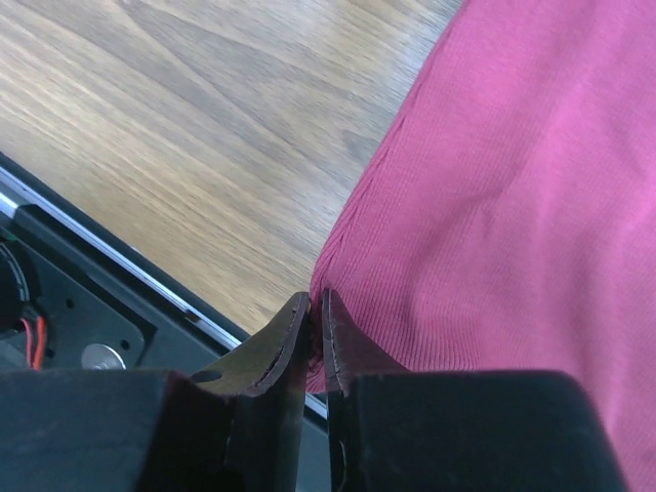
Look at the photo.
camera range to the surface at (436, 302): 17.4 cm.
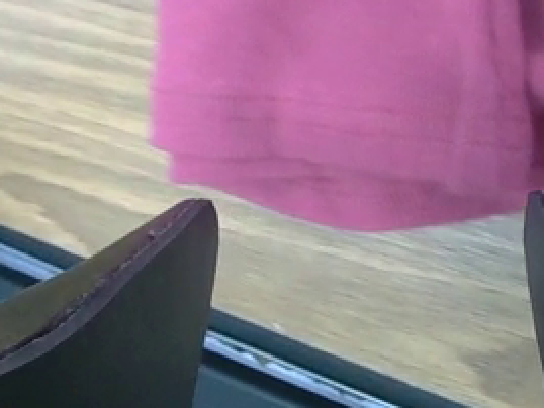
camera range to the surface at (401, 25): 20.5 cm.
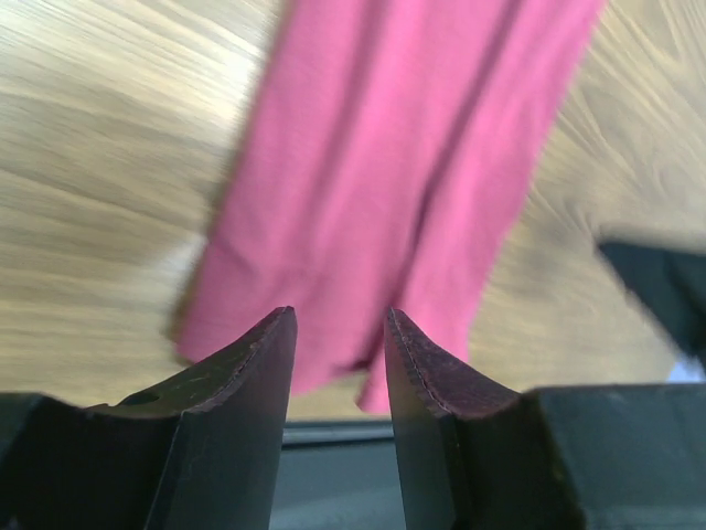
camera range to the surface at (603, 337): 45.0 cm.
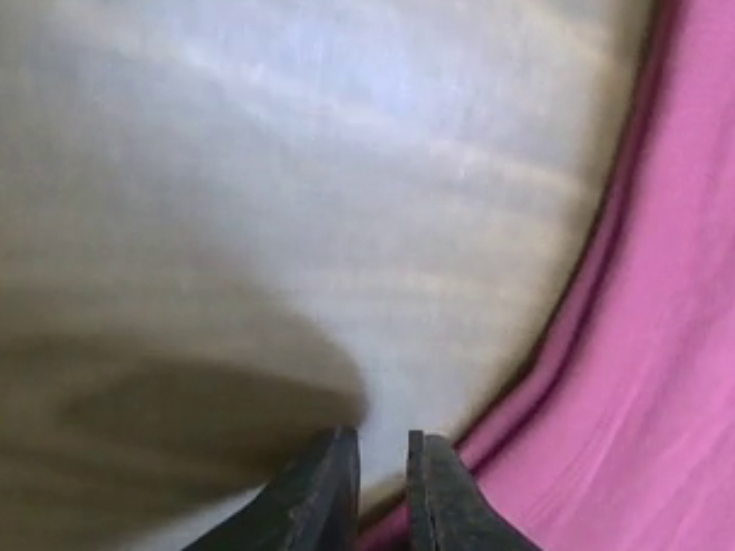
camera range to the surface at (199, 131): 12.5 cm.
